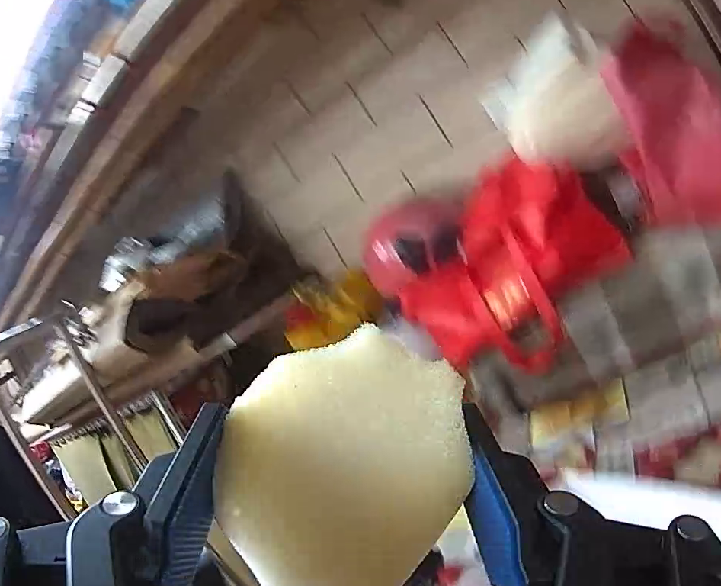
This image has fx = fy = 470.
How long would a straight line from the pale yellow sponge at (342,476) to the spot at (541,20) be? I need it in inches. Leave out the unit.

41.3

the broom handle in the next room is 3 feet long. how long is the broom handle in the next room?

the broom handle is 3 feet long.

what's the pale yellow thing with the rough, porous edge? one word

sponge

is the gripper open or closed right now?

partly open, around something

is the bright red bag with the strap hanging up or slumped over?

it's slumped over in a loose heap.

